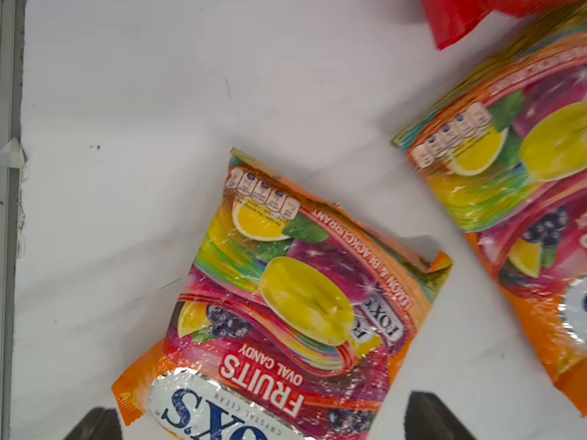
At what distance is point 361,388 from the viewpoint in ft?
0.661

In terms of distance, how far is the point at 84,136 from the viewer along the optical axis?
218 mm

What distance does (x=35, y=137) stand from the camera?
8.55 inches

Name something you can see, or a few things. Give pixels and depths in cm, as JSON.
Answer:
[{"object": "marble", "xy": [177, 36], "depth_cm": 22.1}]

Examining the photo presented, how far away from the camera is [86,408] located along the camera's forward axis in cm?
22.0

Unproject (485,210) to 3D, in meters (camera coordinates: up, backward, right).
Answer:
(0.005, -0.215, 0.095)

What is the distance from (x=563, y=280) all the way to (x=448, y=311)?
0.055 metres

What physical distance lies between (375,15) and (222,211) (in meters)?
0.140

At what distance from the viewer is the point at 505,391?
239 millimetres

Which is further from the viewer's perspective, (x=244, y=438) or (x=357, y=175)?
(x=357, y=175)

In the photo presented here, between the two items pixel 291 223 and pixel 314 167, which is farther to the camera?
pixel 314 167

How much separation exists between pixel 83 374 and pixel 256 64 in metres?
0.203

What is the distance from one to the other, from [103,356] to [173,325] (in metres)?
0.066

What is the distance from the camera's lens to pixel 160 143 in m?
0.221

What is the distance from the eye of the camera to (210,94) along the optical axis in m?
0.223

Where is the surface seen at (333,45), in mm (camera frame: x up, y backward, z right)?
(96, -228, 22)

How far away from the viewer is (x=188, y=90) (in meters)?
0.222
